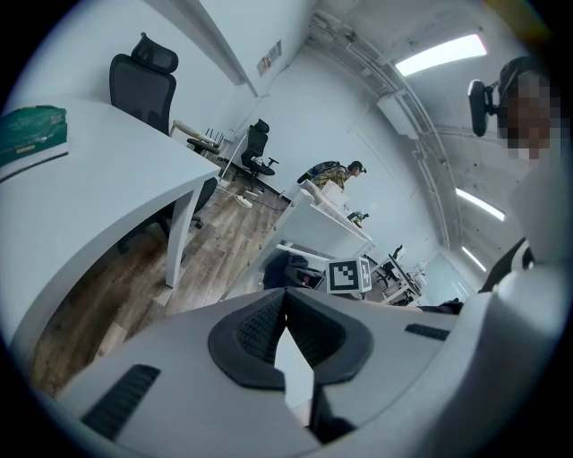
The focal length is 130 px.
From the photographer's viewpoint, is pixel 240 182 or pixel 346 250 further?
pixel 240 182

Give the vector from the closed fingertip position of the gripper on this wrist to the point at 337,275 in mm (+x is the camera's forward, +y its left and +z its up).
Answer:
(116, -89, -40)

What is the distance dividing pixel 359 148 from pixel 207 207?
2.963m

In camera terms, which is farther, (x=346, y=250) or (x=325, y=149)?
(x=325, y=149)

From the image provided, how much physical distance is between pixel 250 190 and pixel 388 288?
3874 mm

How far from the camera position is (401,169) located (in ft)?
8.387

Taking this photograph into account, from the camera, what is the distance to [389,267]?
288.5 centimetres

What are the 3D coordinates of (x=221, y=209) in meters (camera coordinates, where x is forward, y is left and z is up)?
(1.413, 0.693, 0.165)

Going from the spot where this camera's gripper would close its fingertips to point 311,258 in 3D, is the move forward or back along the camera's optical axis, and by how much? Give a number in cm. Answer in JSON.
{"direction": "forward", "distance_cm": 28.2}

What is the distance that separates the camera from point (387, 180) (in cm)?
269.1

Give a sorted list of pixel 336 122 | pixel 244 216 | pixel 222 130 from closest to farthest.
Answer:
1. pixel 244 216
2. pixel 222 130
3. pixel 336 122

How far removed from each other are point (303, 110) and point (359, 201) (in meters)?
2.292

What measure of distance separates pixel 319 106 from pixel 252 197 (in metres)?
2.149

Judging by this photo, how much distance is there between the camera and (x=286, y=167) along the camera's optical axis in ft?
8.498

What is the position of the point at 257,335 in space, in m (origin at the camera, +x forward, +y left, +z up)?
(0.070, 0.017, -0.070)

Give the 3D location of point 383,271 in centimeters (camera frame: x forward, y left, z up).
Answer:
(323.5, -282.1, -133.8)

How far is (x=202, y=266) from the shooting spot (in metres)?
0.843

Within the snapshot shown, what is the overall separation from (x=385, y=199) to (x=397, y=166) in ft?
2.796

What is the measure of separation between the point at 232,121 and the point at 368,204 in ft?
11.121

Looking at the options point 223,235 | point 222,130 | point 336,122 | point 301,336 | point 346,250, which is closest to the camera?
point 301,336

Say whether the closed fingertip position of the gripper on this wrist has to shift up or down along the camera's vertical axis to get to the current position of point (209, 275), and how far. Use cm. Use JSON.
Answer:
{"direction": "down", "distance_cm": 29.3}

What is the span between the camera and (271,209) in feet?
7.155

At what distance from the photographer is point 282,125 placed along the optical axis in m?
2.214

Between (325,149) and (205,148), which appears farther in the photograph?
(325,149)

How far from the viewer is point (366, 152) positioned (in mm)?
2424

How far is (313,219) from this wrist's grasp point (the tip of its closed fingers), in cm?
20.0

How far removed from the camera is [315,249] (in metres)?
0.349
